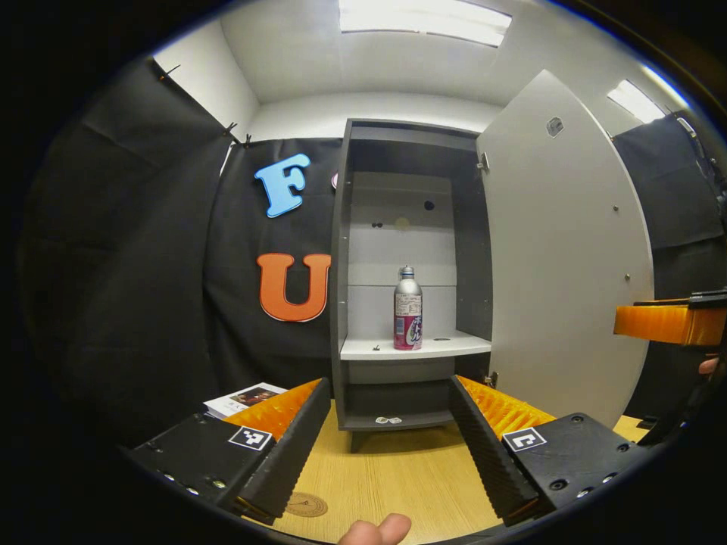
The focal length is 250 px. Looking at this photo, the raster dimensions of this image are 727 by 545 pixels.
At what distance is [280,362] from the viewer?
2.711 feet

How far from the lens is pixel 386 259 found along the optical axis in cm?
76.0

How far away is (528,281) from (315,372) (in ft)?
2.55

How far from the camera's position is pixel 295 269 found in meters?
0.91

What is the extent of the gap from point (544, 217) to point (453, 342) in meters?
0.39

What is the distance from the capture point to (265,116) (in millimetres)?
1204

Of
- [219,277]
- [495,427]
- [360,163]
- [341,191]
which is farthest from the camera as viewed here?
[219,277]

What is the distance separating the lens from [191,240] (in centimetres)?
77.7

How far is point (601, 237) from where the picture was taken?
0.19 m

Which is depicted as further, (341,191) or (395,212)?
(395,212)

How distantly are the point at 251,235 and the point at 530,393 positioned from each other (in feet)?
3.49

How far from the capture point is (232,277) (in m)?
0.87

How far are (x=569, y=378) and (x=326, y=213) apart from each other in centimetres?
99.7

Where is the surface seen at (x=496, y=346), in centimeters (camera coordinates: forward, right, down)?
(45.1, 28.6, 18.6)

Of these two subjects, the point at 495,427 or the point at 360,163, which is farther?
the point at 360,163

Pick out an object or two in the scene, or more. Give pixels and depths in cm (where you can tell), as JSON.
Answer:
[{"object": "bottle", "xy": [407, 319], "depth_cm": 47.2}, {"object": "cabinet", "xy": [410, 189], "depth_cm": 78.7}, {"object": "desk", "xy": [399, 473]}]

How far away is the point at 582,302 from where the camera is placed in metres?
0.23

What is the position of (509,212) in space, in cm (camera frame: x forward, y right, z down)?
(41.3, 29.1, -14.2)
